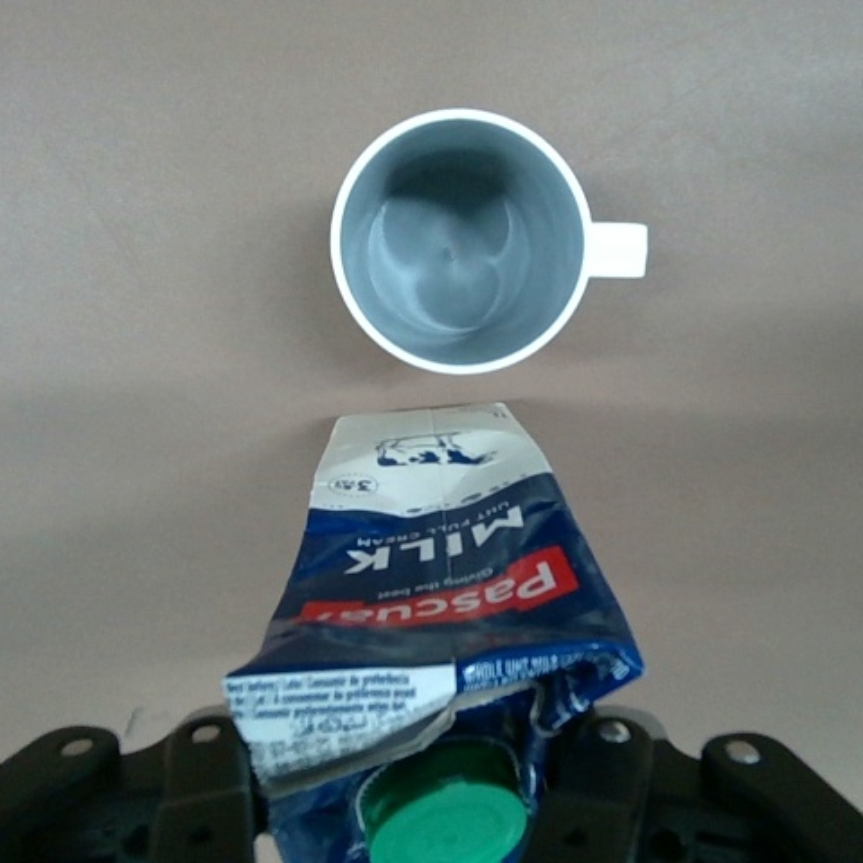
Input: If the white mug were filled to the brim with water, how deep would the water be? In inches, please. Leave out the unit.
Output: 3.7
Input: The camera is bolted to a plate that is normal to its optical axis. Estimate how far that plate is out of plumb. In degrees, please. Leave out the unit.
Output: 78
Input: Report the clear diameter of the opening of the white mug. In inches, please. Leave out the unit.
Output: 3.0
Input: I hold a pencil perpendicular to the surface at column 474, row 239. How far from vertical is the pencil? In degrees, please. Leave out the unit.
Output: 1
